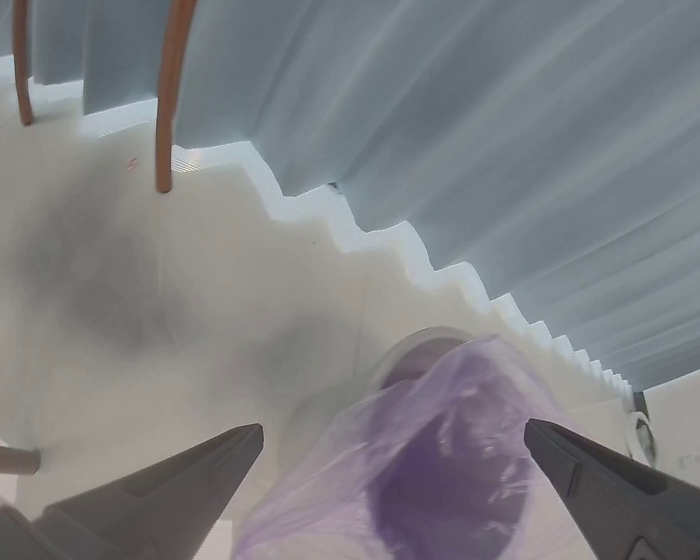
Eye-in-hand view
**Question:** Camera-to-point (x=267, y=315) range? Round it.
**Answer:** Approx. 42 cm

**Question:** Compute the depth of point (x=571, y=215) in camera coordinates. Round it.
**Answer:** Approx. 50 cm

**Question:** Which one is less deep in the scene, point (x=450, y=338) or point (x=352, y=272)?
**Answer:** Point (x=450, y=338)

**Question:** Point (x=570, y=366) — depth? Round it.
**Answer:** Approx. 88 cm

